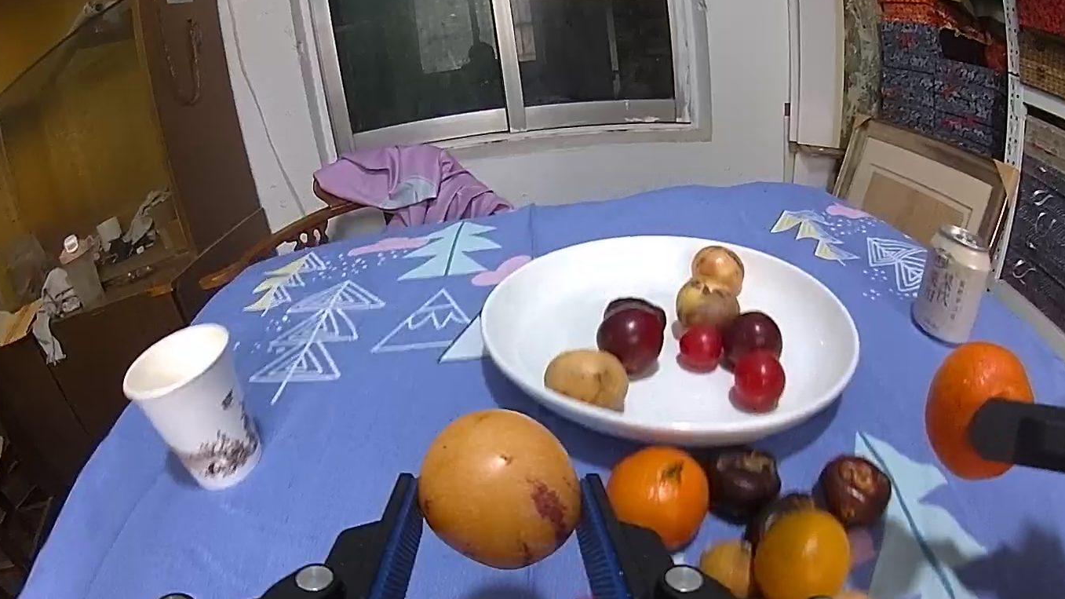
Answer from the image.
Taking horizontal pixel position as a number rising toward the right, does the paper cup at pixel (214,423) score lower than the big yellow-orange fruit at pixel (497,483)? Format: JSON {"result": "yes"}
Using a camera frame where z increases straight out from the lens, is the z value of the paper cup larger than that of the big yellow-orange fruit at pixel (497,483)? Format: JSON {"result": "yes"}
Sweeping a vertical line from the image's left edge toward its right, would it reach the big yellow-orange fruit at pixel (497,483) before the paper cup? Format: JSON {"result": "no"}
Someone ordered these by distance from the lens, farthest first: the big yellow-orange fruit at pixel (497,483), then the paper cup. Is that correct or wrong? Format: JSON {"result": "wrong"}
